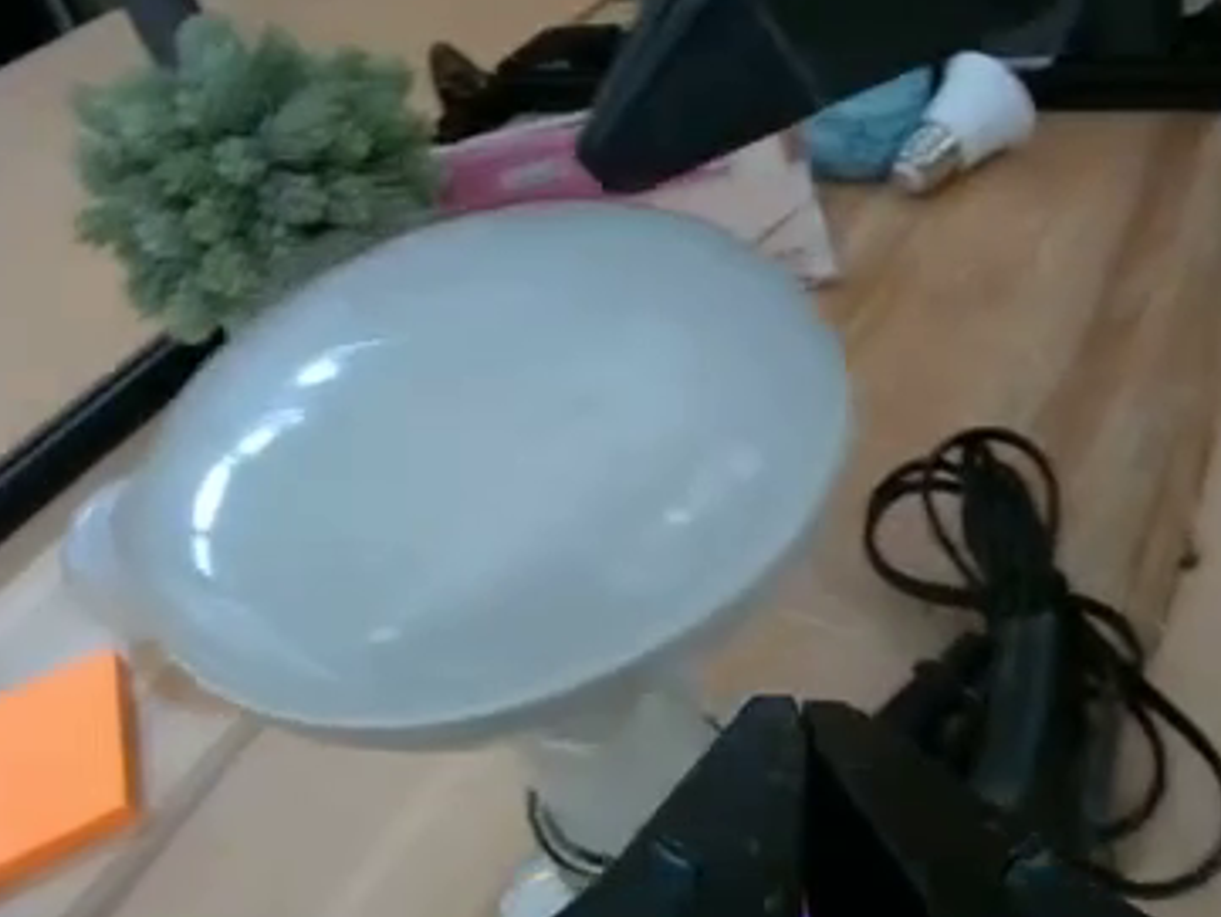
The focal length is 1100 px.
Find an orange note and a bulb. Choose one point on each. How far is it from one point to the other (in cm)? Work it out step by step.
Orange note: at (15, 783), depth ~ 34.0 cm
Bulb: at (982, 113), depth ~ 47.5 cm
Offset in the image plane ~ 43.2 cm
Depth offset = 47.5 - 34.0 = 13.5 cm
Straight-line distance = sqrt(offset in the image plane**2 + depth offset**2) = sqrt(43.2**2 + 13.5**2) = 45.3 cm
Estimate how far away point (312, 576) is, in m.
0.12
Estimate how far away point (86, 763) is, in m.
0.34
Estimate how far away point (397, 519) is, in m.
0.13
